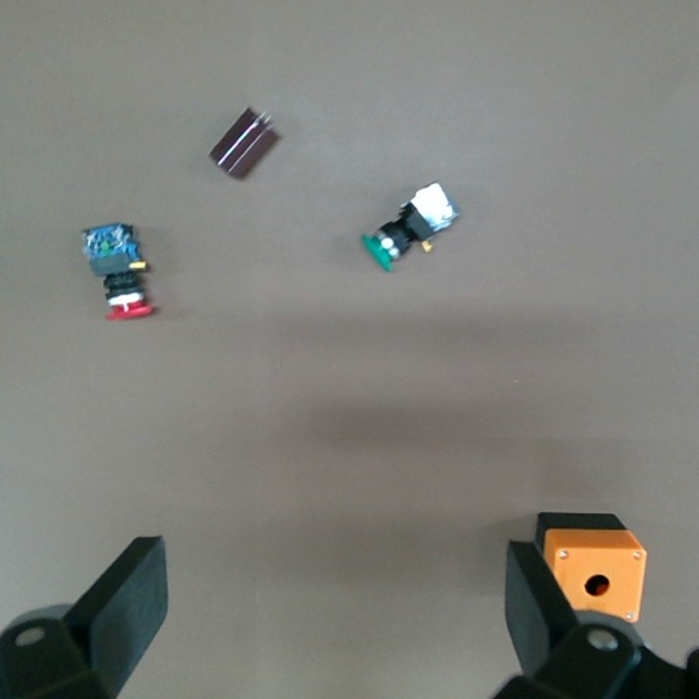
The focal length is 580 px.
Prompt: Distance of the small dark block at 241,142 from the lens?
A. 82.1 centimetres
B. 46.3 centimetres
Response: B.

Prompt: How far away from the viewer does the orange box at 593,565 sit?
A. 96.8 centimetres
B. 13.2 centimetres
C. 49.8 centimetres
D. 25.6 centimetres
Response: C.

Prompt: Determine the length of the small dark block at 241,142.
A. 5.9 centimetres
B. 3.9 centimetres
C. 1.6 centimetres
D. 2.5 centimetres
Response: A.

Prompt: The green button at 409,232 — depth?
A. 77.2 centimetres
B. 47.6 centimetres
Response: B.

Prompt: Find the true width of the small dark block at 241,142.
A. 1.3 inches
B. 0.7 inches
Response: A.

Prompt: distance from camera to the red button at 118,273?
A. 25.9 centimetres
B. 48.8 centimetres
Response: B.

